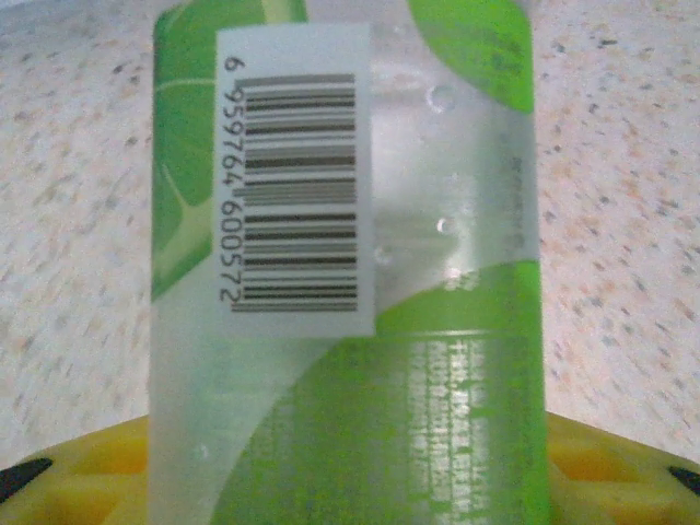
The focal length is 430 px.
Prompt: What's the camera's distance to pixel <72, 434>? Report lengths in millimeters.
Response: 110

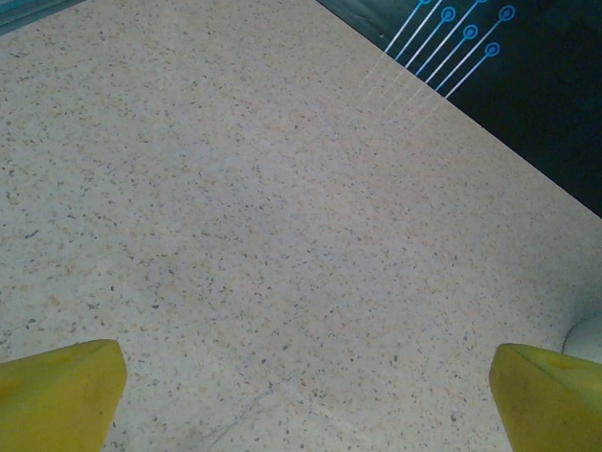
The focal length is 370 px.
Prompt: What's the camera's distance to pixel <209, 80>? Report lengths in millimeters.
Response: 353

